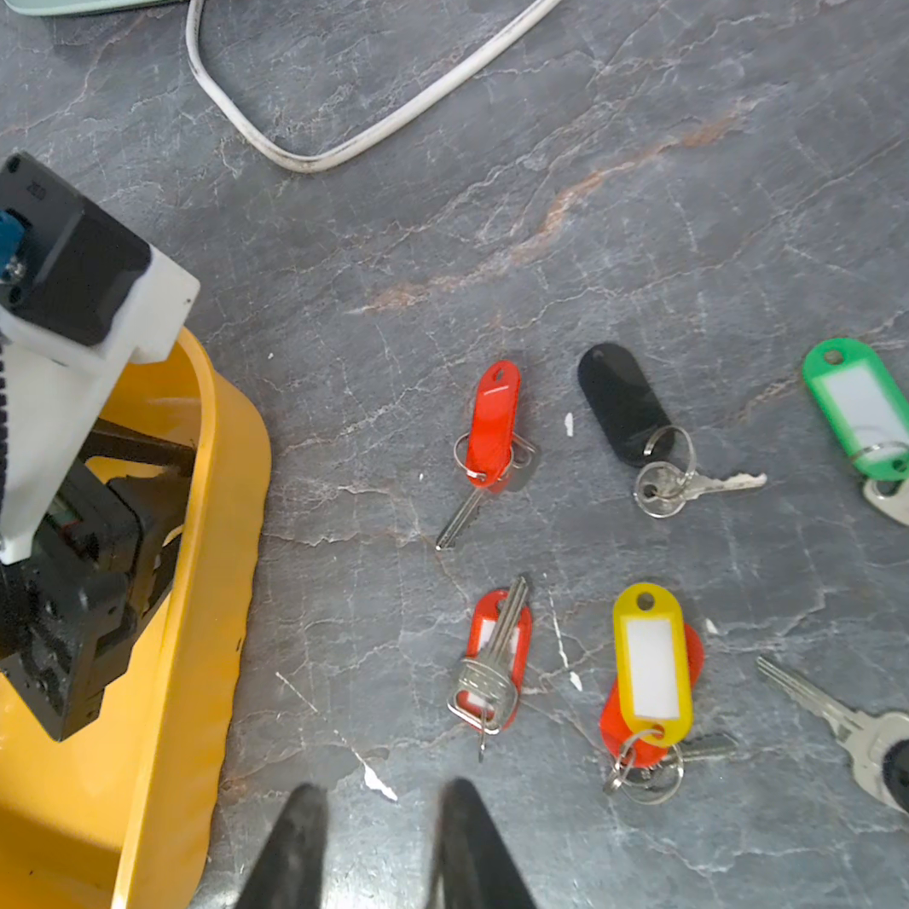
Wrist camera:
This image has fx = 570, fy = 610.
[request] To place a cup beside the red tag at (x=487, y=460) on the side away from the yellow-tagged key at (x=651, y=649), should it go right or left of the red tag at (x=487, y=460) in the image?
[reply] Left
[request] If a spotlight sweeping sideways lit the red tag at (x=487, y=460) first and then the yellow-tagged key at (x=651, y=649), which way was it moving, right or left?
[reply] Right
